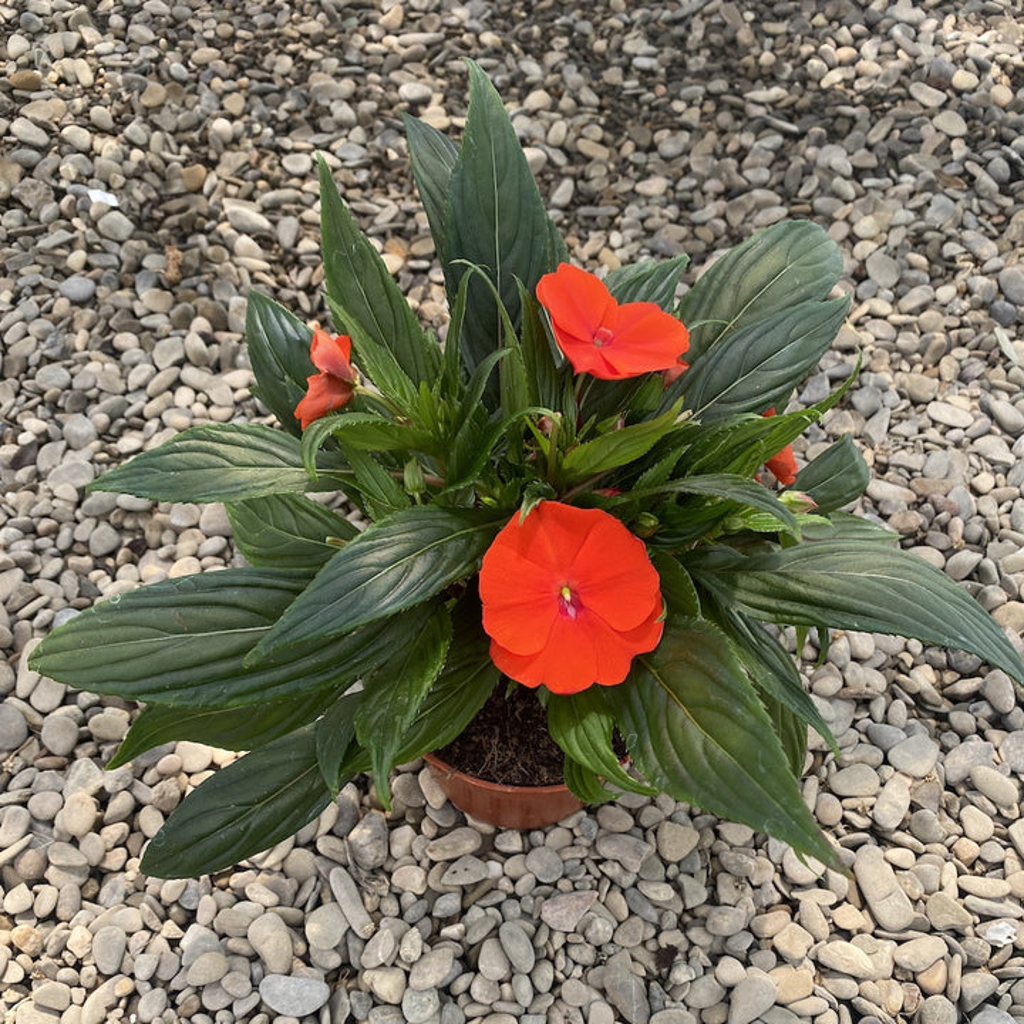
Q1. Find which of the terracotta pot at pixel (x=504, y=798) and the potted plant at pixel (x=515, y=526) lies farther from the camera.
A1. The terracotta pot

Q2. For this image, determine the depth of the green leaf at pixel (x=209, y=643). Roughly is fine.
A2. 80cm

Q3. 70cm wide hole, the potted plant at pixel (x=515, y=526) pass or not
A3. Yes

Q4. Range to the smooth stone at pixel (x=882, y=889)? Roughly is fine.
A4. 101cm

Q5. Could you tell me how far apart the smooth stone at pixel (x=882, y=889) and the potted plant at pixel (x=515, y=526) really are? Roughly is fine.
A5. 40cm

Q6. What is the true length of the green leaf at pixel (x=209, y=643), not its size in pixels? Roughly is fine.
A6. 19cm

